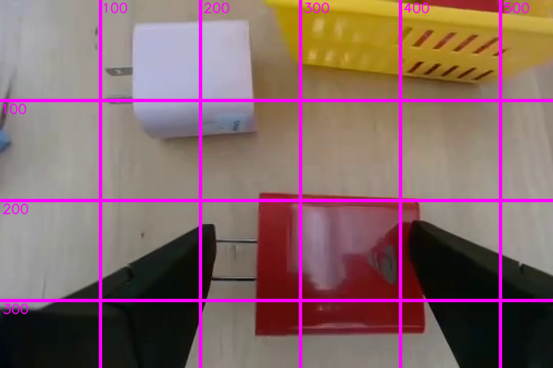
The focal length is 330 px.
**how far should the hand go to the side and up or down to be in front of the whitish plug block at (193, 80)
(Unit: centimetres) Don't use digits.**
Four centimetres left / five centimetres up

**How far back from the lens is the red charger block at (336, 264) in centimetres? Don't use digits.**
Ten centimetres

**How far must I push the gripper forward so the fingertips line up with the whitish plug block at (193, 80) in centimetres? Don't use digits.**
Two centimetres

